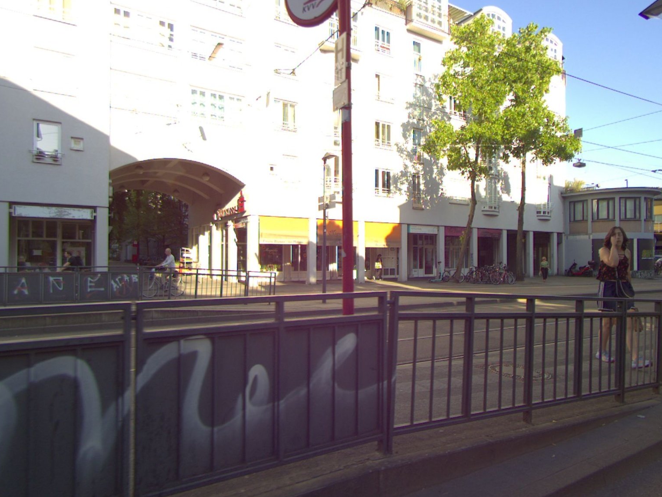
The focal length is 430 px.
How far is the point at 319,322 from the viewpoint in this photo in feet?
32.3

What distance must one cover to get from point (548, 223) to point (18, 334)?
36.5m

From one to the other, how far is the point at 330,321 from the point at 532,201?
1160 inches

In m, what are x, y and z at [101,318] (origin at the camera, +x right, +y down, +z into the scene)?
(-4.85, 1.42, 8.87)

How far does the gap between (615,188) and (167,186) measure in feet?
109

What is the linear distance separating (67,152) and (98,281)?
9103 mm

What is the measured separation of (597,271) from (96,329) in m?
8.90

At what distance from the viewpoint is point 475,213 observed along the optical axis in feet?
100

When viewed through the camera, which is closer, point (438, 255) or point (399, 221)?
point (399, 221)

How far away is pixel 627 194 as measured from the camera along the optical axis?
33558mm

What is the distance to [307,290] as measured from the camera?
18.8m

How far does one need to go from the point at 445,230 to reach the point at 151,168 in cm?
1861

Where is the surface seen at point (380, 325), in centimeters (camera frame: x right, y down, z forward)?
(108, 165, 956)

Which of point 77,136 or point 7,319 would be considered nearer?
point 7,319

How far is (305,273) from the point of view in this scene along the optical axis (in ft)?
75.6

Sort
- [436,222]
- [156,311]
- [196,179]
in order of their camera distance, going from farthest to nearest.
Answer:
[436,222] → [196,179] → [156,311]

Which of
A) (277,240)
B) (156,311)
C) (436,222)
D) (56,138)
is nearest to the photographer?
(156,311)

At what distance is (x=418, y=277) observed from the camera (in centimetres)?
2859

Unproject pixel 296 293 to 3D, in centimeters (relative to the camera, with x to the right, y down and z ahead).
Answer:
(-141, 175, 1708)

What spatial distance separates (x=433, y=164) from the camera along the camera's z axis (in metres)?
28.2

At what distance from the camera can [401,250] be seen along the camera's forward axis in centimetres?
2669

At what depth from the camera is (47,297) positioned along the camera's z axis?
10.1 metres

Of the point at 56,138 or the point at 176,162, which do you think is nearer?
the point at 56,138
